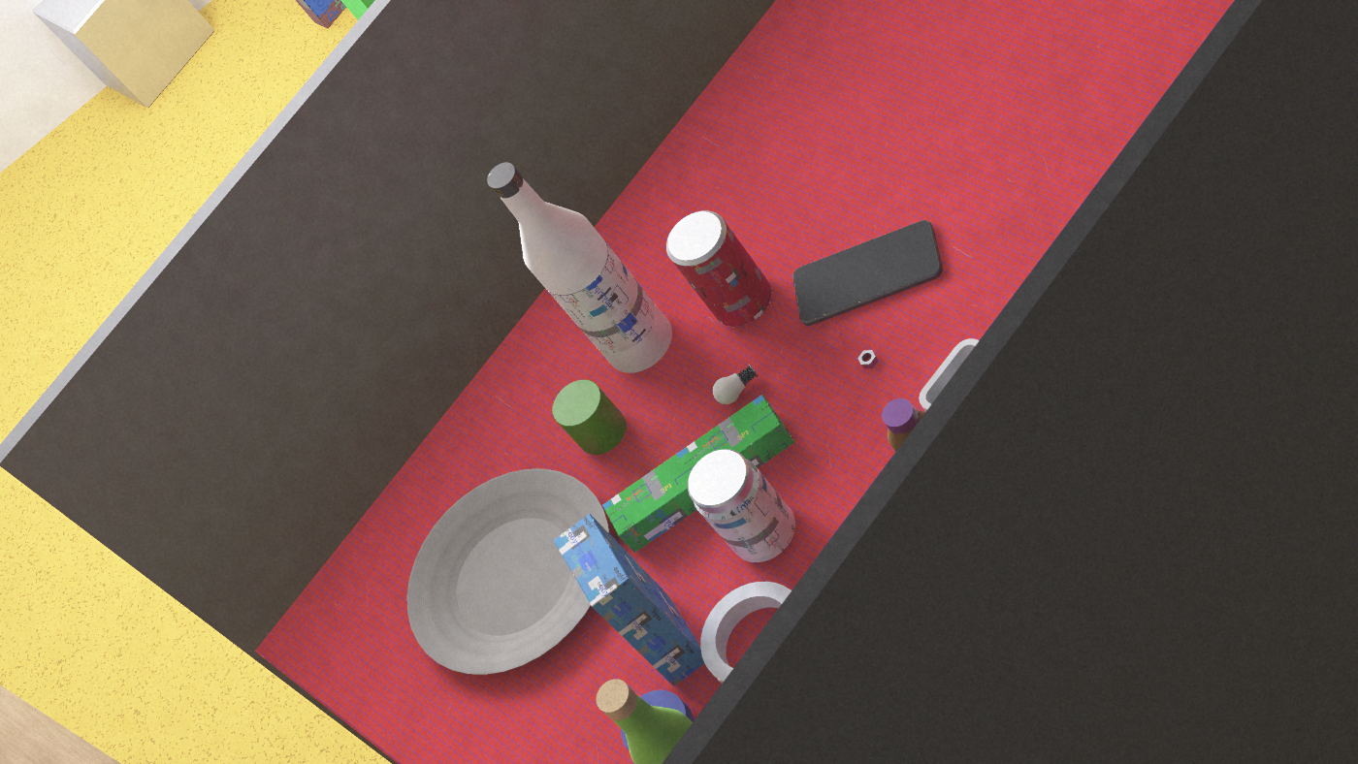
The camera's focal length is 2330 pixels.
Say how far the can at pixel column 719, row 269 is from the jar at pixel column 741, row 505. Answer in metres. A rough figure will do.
0.3 m
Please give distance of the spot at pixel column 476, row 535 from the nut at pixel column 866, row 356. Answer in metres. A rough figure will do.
0.4 m
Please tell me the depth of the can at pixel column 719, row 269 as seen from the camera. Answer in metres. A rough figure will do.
2.3 m
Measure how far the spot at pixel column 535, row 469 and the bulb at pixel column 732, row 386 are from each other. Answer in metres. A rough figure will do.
0.2 m
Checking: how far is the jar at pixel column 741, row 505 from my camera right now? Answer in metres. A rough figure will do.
2.2 m
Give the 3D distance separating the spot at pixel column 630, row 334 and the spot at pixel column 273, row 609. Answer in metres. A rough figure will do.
0.6 m
